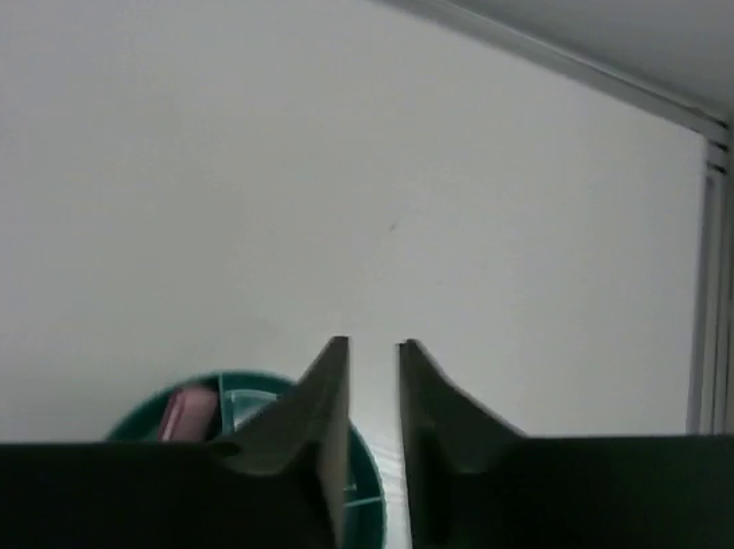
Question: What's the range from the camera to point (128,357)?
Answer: 0.355 metres

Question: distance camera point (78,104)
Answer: 0.409 metres

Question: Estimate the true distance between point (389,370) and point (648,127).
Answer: 0.355 metres

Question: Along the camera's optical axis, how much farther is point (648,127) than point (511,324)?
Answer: 0.093 metres

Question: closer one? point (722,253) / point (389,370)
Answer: Point (389,370)

